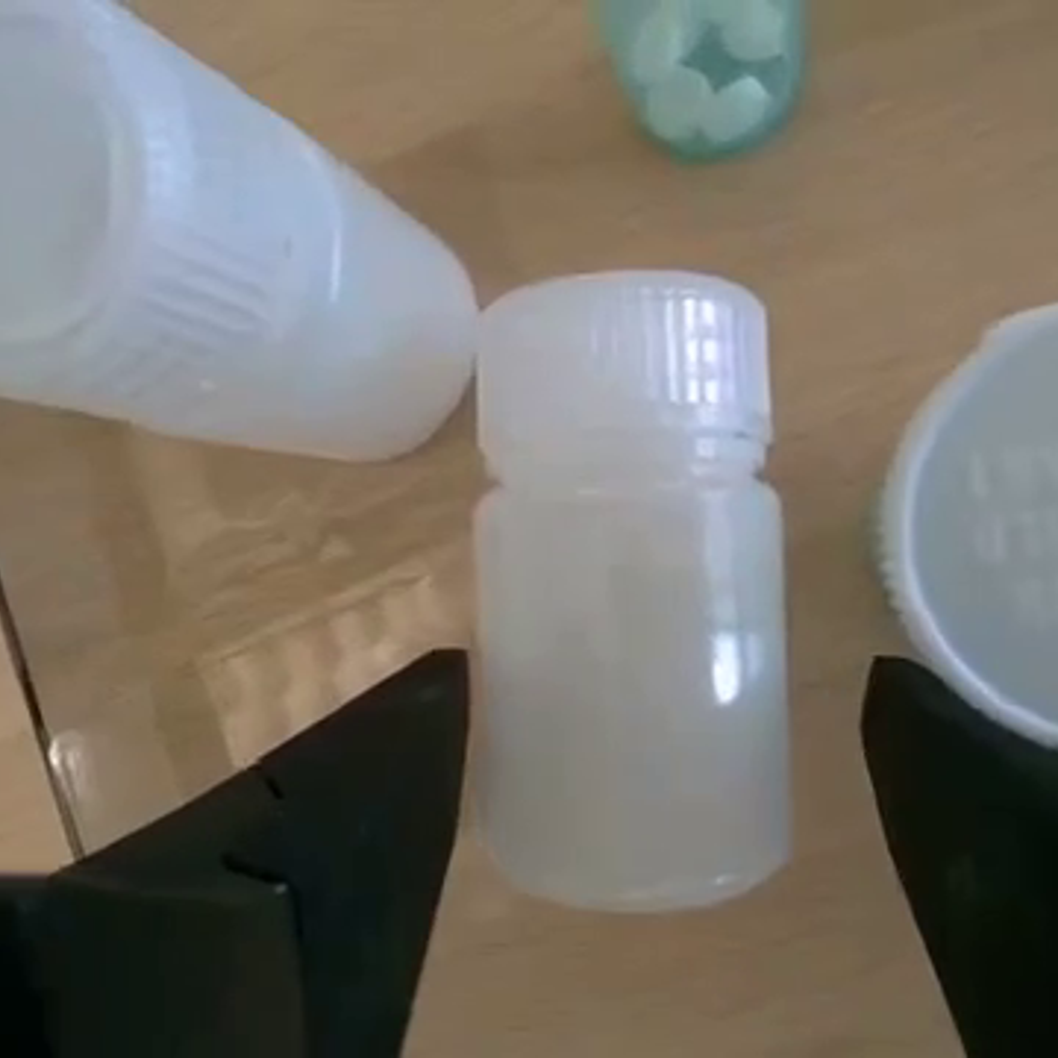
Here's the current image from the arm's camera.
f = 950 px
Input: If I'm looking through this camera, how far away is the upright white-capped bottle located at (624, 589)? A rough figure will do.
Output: 9 cm
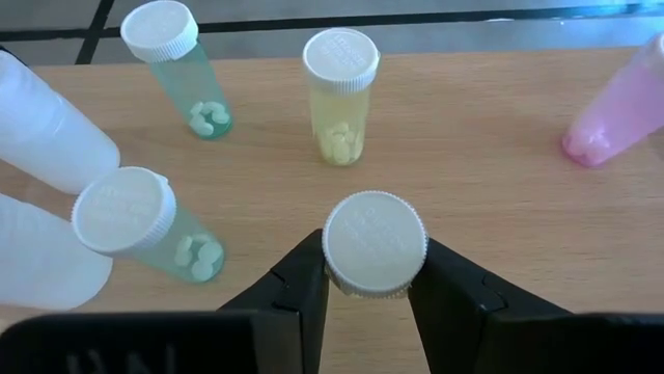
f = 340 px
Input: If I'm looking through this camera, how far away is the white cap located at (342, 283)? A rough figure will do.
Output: 9 cm
